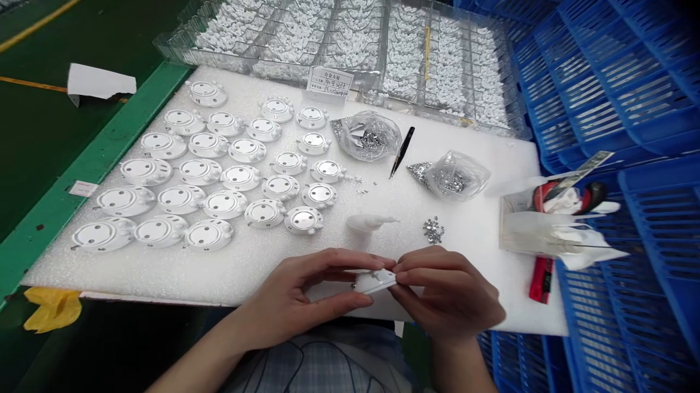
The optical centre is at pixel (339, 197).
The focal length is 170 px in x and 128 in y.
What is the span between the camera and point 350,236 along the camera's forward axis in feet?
0.698

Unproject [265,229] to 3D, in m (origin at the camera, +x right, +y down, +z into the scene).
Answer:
(-0.085, 0.049, 0.200)

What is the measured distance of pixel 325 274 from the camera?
6.77 inches

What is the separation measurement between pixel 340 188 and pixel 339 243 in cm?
9.3

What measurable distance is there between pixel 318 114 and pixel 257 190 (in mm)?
161

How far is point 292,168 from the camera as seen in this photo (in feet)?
0.707

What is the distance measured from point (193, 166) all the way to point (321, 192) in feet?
0.476

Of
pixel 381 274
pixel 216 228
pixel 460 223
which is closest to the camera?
pixel 381 274

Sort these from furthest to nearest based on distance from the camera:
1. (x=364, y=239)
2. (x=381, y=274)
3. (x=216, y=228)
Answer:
(x=364, y=239)
(x=216, y=228)
(x=381, y=274)

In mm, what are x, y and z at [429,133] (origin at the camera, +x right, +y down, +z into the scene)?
(150, -142, 291)

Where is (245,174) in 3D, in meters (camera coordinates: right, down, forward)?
(-0.107, -0.035, 0.198)

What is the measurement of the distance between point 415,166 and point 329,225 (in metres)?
0.164

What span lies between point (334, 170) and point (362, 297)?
17.1 centimetres

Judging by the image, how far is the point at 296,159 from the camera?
215 mm

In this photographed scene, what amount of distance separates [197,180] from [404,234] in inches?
10.15

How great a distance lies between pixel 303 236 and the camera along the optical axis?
0.204m

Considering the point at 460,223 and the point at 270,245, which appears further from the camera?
the point at 460,223

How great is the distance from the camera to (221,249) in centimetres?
18.7

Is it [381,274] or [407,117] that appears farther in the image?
[407,117]

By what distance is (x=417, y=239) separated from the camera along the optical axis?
0.735ft

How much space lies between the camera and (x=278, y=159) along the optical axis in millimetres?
210

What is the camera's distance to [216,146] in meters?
0.203
